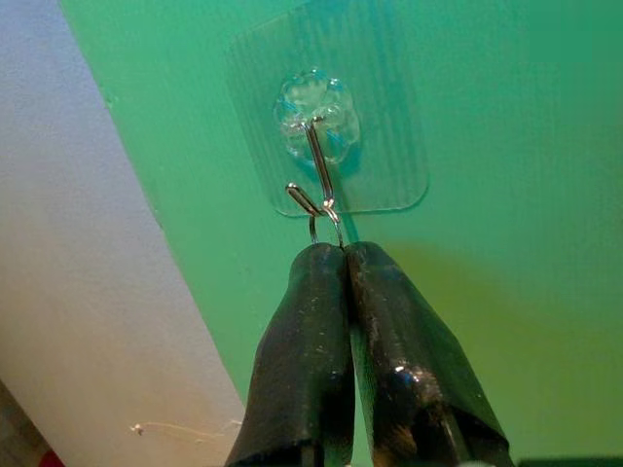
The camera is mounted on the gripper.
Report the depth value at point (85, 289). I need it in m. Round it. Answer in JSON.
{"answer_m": 0.28}
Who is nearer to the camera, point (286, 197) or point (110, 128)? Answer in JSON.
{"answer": "point (286, 197)"}
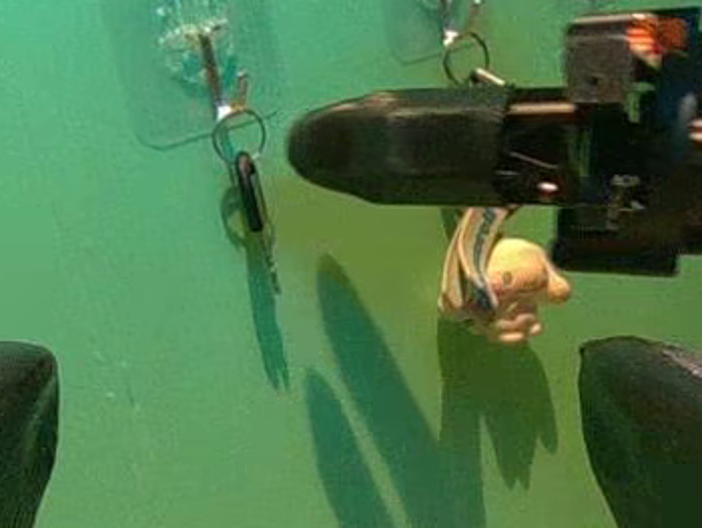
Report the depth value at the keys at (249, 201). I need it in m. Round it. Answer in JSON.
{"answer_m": 0.25}
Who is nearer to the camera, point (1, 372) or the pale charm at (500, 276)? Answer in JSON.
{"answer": "point (1, 372)"}
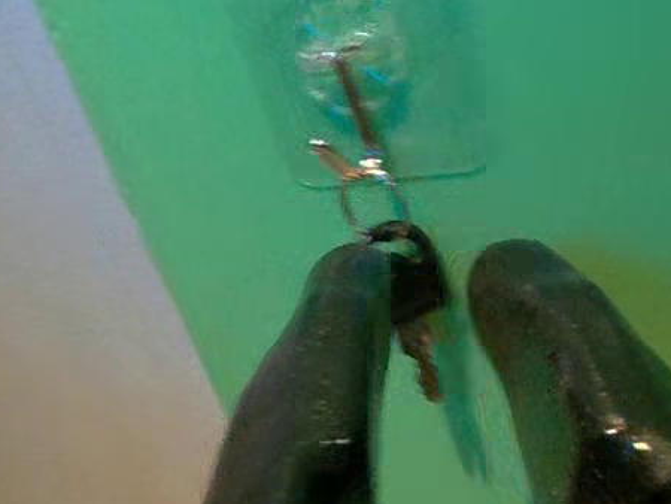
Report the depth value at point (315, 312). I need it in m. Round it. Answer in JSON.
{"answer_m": 0.08}
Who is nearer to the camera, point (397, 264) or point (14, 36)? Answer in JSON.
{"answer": "point (397, 264)"}
